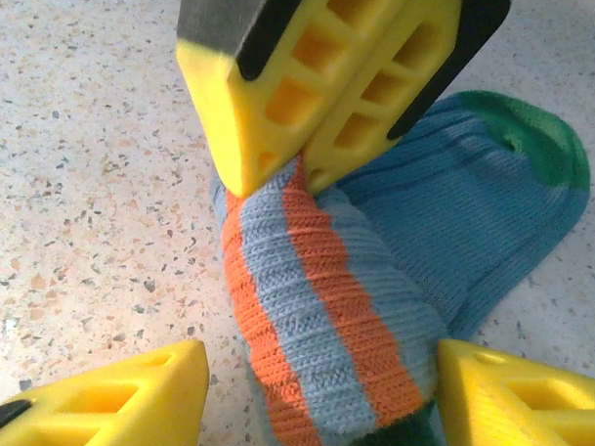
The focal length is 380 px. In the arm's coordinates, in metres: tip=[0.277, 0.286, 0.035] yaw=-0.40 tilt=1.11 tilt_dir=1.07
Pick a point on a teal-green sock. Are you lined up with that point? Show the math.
Teal-green sock: at (469, 197)
Where the gripper would land, going straight down: (319, 360)
Offset right in the image ~ 0.070 m
Offset up in the image ~ 0.078 m
Image right, in the arm's axes = (cos(yaw), sin(yaw)) = (cos(-0.40), sin(-0.40)) = (0.921, -0.389)
Image up, in the arm's axes = (-sin(yaw), cos(yaw)) = (0.389, 0.921)
Move = offset right * image right + offset up * image up = 0.070 * (0.921, -0.389) + 0.078 * (0.389, 0.921) = (0.095, 0.045) m
New position = tip + move = (0.277, 0.286) + (0.095, 0.045) = (0.372, 0.331) m
Length of the move = sqrt(0.095**2 + 0.045**2) = 0.105 m
Lined up (within 0.02 m)? 0.105 >= 0.02, so no
